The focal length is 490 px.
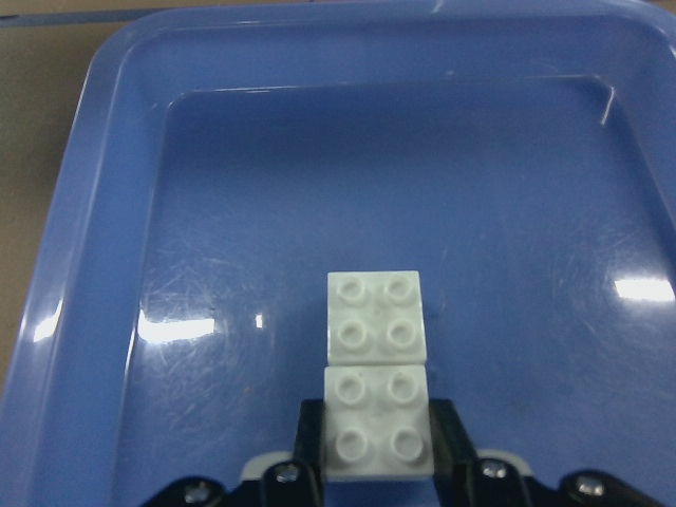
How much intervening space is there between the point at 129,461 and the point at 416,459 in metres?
0.094

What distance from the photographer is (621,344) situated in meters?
0.179

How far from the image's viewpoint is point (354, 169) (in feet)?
0.718

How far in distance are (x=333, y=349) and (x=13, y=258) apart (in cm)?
14.1

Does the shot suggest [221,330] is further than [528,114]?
No

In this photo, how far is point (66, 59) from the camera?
25.7 cm

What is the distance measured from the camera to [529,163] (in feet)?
0.721

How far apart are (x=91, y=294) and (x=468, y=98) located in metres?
0.186

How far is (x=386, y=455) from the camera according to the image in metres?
0.143

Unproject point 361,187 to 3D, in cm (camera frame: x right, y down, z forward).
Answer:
(0.9, -2.9, 21.5)

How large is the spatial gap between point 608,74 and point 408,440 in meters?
0.204

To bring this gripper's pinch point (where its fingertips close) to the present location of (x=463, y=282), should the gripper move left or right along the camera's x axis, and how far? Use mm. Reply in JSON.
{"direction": "right", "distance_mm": 36}

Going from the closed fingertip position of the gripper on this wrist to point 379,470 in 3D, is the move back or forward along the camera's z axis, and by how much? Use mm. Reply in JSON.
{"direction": "back", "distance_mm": 18}

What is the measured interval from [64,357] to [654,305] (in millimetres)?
208

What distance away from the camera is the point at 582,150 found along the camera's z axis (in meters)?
0.223

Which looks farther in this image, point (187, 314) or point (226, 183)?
point (226, 183)

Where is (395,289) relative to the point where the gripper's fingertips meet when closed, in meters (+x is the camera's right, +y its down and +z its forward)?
(0.007, -0.045, 0.009)

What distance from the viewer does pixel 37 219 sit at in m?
0.210

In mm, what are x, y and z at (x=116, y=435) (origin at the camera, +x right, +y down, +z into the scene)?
(-75, 61, 165)

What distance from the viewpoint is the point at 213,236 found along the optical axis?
20.3cm

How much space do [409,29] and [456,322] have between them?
0.445 ft

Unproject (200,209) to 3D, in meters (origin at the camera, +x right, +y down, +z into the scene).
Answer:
(-0.060, -0.019, 0.210)

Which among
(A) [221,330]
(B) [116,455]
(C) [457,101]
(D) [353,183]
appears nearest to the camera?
(B) [116,455]

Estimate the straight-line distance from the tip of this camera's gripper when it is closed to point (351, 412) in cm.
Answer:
1.7

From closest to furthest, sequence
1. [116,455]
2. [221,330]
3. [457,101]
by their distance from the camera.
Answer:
1. [116,455]
2. [221,330]
3. [457,101]

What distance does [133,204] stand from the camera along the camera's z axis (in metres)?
0.201
